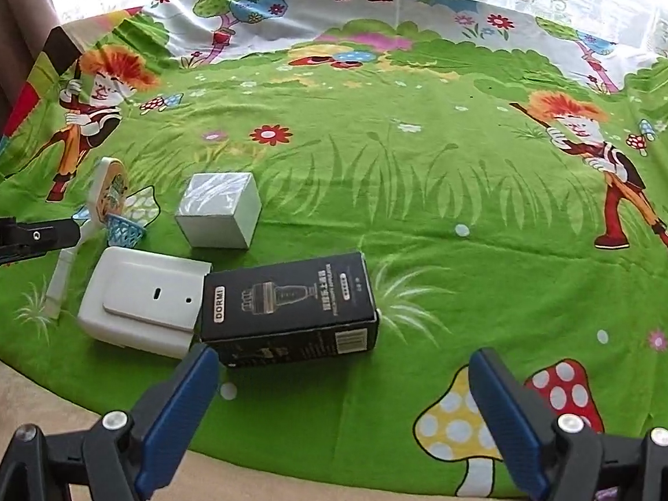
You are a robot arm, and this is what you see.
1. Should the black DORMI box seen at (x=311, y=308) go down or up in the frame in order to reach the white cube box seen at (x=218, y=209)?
Up.
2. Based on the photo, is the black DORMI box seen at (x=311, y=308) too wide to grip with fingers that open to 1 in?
Yes.
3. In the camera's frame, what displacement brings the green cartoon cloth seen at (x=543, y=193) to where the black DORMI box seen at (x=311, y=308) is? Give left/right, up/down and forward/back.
7.0 in left / 2.9 in down / 3.8 in back.
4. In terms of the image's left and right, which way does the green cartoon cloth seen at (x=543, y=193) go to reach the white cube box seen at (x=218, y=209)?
Left.
